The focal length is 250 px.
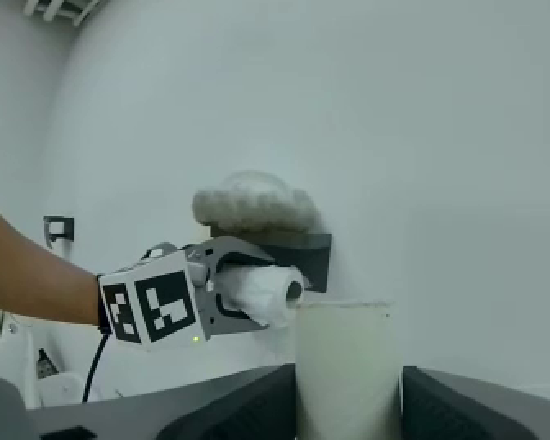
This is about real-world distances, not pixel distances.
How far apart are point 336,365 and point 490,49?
482mm

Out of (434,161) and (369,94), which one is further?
(369,94)

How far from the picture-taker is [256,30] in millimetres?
501

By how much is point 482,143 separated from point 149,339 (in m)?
0.451

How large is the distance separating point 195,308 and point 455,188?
0.356m

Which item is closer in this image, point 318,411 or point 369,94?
point 318,411

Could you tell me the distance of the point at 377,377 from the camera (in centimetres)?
8.5

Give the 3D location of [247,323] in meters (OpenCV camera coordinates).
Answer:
(-0.038, 0.129, 0.307)

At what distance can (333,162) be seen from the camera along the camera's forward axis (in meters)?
0.385

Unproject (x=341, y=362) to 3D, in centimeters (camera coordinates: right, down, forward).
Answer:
(2.5, 5.9, 8.9)

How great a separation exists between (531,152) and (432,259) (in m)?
0.219

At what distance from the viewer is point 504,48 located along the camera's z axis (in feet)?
0.792

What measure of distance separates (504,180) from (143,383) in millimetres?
1033

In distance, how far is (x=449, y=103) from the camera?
291 millimetres

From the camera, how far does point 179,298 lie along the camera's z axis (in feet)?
0.740

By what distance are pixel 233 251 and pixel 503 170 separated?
0.382m

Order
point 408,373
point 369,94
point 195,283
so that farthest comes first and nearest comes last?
point 369,94
point 195,283
point 408,373

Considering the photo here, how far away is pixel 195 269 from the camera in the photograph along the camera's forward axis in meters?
0.253

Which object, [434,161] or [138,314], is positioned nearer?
[138,314]

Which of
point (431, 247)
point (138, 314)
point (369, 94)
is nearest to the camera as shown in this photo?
point (138, 314)

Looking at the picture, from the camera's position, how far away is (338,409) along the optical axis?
0.086 metres

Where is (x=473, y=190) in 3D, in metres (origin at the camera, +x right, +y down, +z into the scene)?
(0.269, -0.048, 0.269)

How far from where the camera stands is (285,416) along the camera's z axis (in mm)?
91
